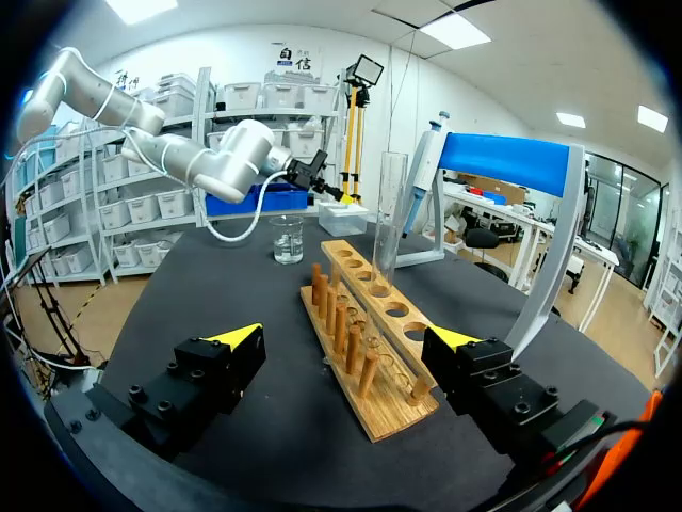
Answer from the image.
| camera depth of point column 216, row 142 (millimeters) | 1339 |
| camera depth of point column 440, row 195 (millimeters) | 419 |
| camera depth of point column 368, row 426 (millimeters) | 141 |
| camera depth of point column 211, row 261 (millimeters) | 418 |
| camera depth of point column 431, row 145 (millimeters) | 314 |
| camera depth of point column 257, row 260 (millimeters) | 440 |
